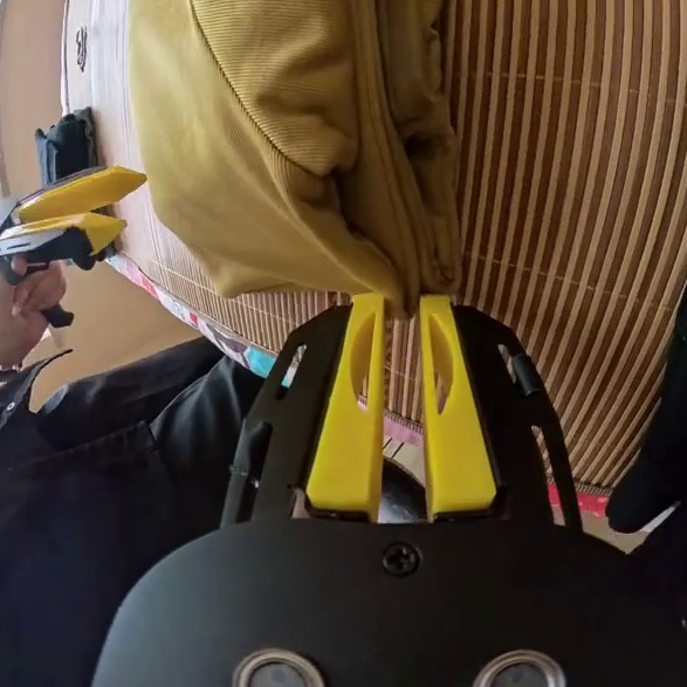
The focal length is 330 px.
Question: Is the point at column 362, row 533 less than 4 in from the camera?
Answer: Yep

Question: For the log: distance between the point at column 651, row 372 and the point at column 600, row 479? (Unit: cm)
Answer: 10.5

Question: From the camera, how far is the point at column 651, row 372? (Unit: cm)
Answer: 13.8

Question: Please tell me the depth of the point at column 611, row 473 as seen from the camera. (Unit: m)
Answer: 0.184

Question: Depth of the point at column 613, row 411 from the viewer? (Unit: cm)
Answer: 16.3

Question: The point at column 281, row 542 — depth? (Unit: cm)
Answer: 5.3

